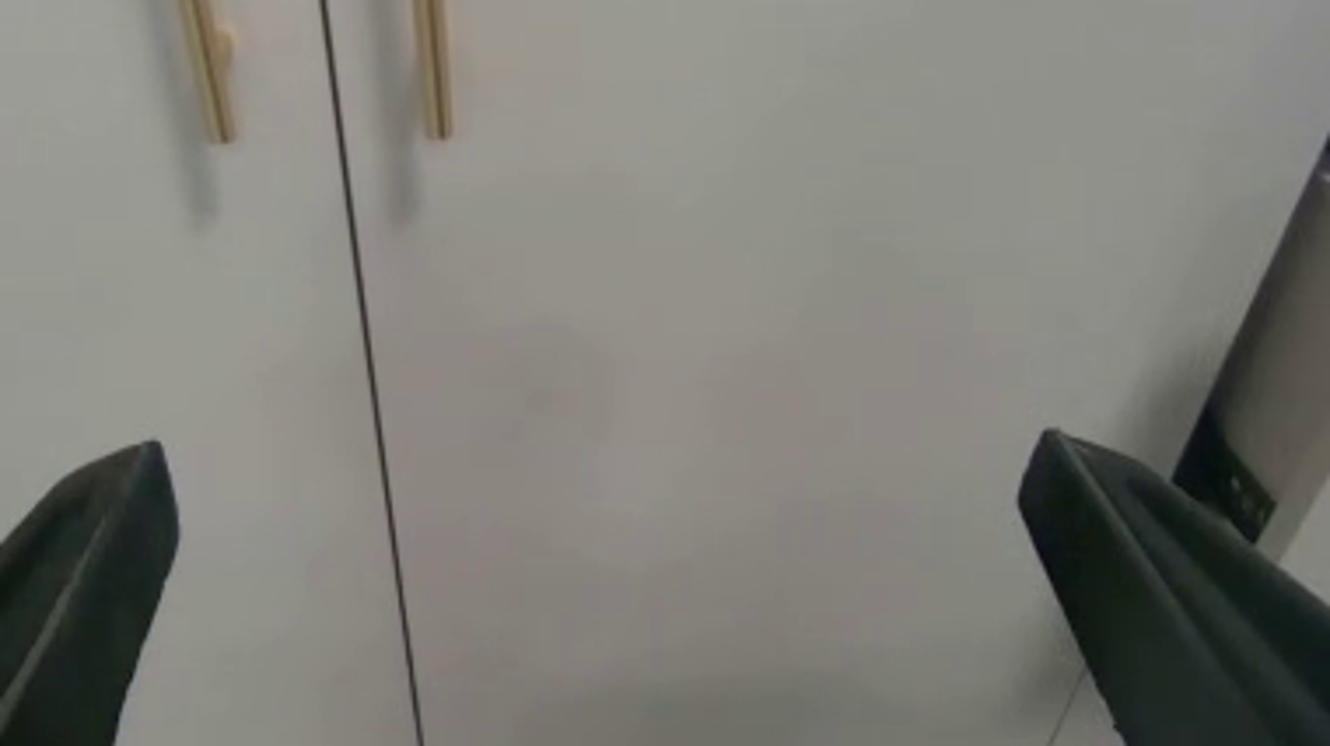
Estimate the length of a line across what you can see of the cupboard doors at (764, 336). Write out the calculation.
Physical size ≈ 37.0 cm
Edges: (383, 336), (1230, 336)
Size in the image = 1230 - 383 = 847 px
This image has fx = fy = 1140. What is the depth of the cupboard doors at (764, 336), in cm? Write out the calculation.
Distance = focal length × physical size / size in the image = 1140 × 37.0 / 847 = 49.8 cm
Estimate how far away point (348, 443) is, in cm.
51.3
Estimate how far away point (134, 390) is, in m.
0.491
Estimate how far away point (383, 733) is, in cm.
65.1
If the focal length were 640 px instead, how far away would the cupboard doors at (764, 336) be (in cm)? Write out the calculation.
Distance = focal length × physical size / size in the image = 640 × 37.0 / 847 = 28.0 cm
